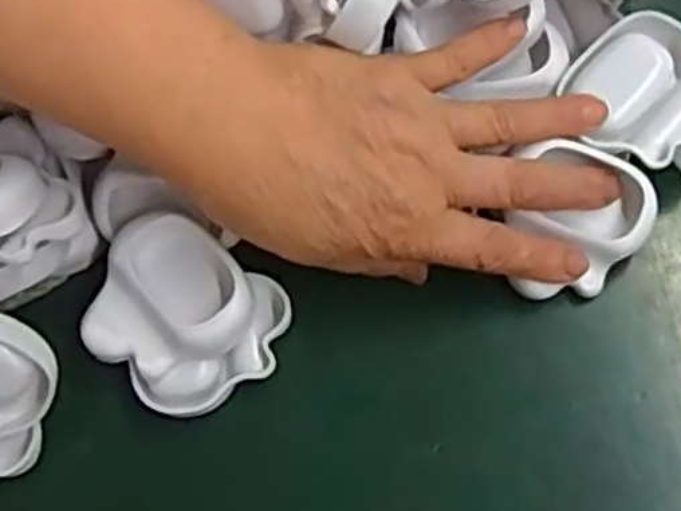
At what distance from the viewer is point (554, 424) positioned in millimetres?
356

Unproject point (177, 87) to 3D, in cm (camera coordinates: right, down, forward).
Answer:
(-5.2, -5.4, 30.3)

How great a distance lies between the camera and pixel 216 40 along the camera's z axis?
313mm

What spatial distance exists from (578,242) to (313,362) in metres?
0.118

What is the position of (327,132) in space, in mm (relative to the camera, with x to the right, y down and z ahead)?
(-4, -43, 325)

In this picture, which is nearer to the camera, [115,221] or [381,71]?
[381,71]

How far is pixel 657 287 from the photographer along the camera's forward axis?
0.370 metres

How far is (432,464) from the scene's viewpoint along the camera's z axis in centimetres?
35.6

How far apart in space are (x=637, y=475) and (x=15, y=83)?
25.9cm

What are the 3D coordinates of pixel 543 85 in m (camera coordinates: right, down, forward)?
(0.082, -0.069, 0.372)

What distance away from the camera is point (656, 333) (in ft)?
1.194

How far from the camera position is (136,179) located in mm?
375

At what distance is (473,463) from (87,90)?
0.193 metres

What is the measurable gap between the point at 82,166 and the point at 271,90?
10.8 cm

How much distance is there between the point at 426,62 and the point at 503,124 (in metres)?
0.037

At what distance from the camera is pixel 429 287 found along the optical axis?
1.261 feet

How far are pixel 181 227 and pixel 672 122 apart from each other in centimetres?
19.9

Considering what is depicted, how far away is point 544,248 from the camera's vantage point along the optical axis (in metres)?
0.352

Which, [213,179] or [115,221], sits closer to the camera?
[213,179]

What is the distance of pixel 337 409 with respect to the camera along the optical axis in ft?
1.226

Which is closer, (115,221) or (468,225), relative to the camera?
(468,225)
